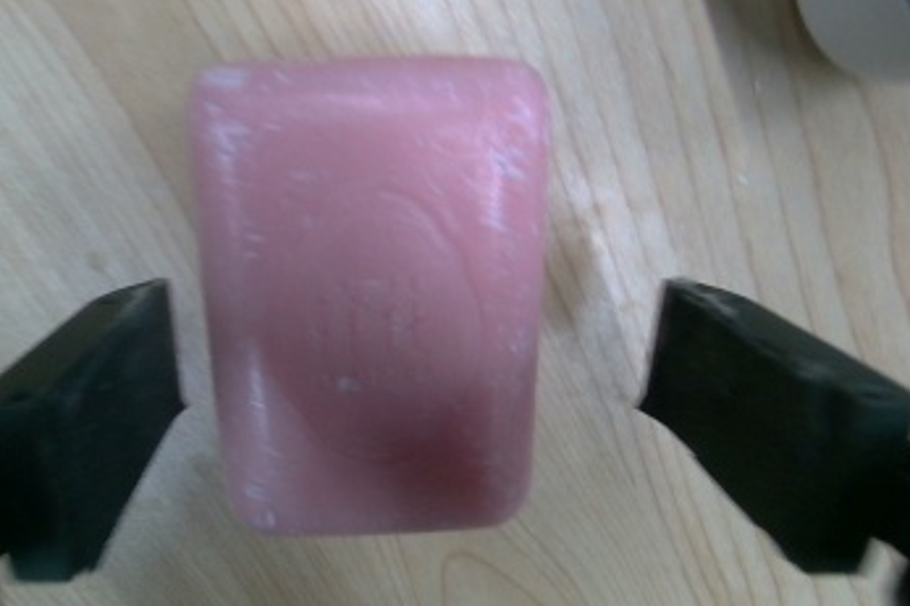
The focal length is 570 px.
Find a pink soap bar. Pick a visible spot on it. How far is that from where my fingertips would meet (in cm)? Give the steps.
Where the fingertips would meet: pixel (427, 324), depth ≈ 11.2 cm
Pink soap bar: pixel (373, 292), depth ≈ 7.0 cm
Ahead = object depth - fingertip depth = 7.0 - 11.2 = -4.2 cm
Right of the fingertips ≈ -1.0 cm
Down from the fingertips ≈ -0.6 cm
Distance = sqrt(ahead^2 + right^2 + down^2) = sqrt((-4.2)^2 + (-1.0)^2 + (-0.6)^2) = 4.4 cm
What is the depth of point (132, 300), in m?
0.078
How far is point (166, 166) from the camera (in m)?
0.104
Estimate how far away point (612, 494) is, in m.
0.121
